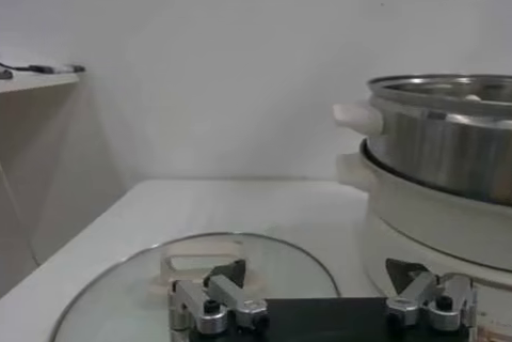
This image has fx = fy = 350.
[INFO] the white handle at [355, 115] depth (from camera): 34 cm
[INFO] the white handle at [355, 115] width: 5 cm
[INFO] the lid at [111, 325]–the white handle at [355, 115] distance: 32 cm
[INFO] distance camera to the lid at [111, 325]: 34 cm
